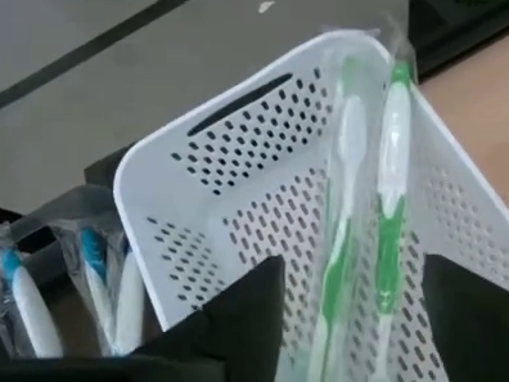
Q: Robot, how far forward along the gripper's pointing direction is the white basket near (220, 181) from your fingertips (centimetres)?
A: 15.5 centimetres
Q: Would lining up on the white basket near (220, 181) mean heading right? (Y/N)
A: N
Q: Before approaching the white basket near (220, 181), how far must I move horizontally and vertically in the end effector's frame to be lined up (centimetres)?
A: left 7.0 centimetres, then down 2.6 centimetres
